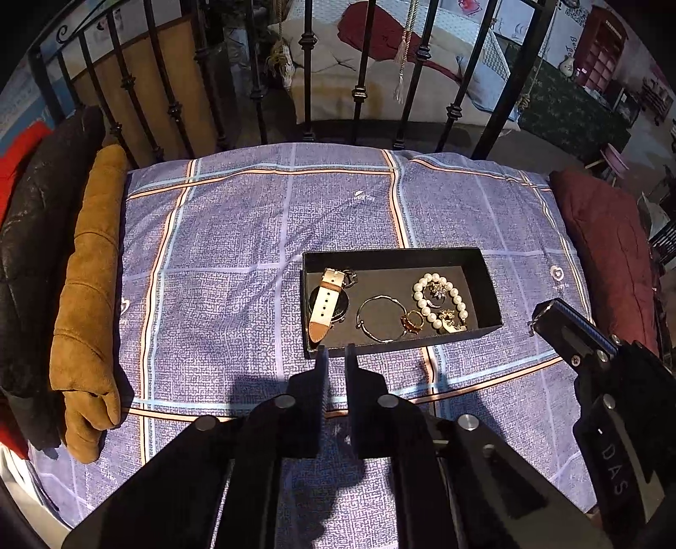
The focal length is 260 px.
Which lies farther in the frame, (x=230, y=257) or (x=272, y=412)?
(x=230, y=257)

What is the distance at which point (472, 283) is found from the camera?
0.919ft

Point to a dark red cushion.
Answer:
(608, 248)

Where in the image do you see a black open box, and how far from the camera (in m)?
(400, 256), 0.266 m

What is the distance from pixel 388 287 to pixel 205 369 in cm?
21.2

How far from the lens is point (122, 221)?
0.953 feet

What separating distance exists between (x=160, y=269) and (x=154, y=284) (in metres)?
0.021

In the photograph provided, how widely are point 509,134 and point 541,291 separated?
1935 mm

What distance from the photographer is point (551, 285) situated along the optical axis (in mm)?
295

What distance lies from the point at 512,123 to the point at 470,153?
1.313ft

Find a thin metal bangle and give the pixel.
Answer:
(377, 317)

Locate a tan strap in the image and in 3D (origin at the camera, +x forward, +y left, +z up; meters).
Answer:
(324, 304), at (0.210, 0.010, -0.016)

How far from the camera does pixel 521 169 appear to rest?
124.0cm

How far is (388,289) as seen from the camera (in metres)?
0.280

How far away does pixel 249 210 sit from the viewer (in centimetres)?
30.7

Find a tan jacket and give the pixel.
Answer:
[88,296]

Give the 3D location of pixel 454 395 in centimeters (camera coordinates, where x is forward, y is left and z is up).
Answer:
(23.2, -12.1, -11.5)

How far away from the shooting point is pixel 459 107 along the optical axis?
1.473 ft

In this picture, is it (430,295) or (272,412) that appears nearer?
(272,412)

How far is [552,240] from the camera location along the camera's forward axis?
12.55 inches

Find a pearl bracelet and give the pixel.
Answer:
[440,300]

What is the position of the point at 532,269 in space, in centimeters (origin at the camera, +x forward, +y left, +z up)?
(30.9, -29.4, 2.3)

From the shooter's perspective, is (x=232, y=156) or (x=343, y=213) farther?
(x=232, y=156)
